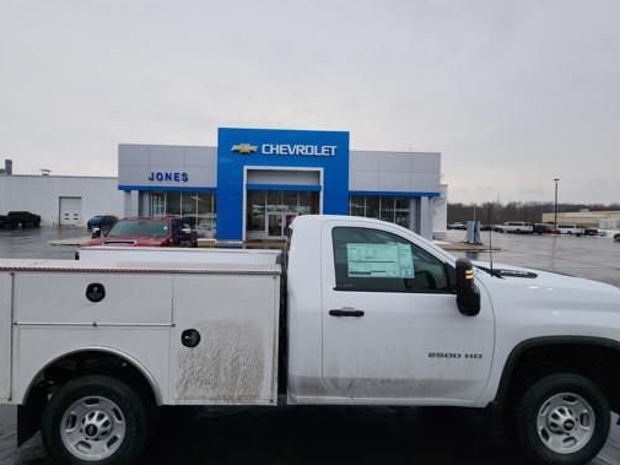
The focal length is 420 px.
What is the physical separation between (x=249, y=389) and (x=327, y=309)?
88cm

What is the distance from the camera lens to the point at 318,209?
2962 centimetres

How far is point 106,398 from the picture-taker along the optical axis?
324 cm

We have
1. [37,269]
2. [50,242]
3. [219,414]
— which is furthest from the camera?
[50,242]

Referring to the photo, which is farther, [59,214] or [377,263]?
[59,214]

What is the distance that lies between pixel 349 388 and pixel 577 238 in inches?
2514

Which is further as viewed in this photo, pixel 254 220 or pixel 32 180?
pixel 32 180

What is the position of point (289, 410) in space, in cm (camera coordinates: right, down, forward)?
(-23, 193, 467)

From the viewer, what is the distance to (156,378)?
3279 millimetres

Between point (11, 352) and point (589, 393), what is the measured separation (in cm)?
459

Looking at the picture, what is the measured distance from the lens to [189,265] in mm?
3480

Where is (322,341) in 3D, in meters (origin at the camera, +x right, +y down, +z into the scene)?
(0.09, 0.87, 3.41)

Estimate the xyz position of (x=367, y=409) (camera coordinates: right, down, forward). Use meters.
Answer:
(0.63, 1.96, 4.80)

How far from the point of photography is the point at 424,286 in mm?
3604

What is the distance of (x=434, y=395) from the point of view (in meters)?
3.60

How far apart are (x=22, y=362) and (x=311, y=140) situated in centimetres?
2620

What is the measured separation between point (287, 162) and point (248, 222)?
16.9 feet

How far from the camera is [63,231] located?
142 ft

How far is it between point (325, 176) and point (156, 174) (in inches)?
468

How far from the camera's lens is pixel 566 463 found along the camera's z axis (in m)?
3.63

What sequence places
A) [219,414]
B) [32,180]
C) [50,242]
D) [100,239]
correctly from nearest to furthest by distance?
[219,414]
[100,239]
[50,242]
[32,180]

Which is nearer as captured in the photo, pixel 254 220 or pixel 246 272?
pixel 246 272

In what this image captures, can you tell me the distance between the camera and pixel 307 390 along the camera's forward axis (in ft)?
11.4
